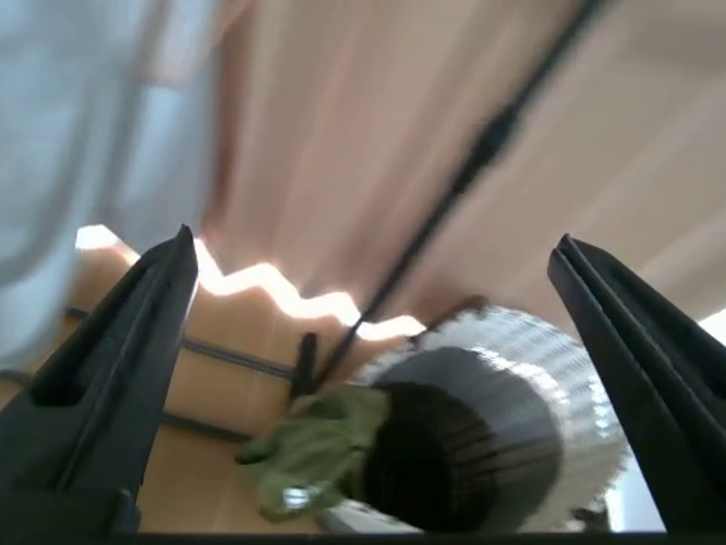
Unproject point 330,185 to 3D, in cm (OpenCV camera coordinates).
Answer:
(-5.9, -15.4, 86.9)

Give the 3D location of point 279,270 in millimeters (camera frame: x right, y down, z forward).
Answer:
(-193, -5, 1107)

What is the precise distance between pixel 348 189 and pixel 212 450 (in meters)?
0.560

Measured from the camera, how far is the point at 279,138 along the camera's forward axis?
0.787 m

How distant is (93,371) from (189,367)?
944 mm

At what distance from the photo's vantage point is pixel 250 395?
0.999 metres

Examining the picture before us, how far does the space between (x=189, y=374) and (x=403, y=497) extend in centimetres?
50.0

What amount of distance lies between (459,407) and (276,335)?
0.417 m

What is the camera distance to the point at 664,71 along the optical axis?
0.639 m

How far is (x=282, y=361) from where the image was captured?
1056 mm

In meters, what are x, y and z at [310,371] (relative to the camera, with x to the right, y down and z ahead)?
(-0.112, 0.211, 1.034)

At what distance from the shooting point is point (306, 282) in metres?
1.137

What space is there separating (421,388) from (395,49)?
2.127 feet

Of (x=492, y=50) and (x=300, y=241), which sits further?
(x=300, y=241)

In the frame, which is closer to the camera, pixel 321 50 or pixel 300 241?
pixel 321 50

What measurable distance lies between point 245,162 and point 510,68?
1.455 feet

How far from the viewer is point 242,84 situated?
0.706m

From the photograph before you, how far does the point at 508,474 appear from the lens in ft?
2.965

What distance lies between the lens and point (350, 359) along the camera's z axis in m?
1.036

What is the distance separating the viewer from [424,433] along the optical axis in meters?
1.059
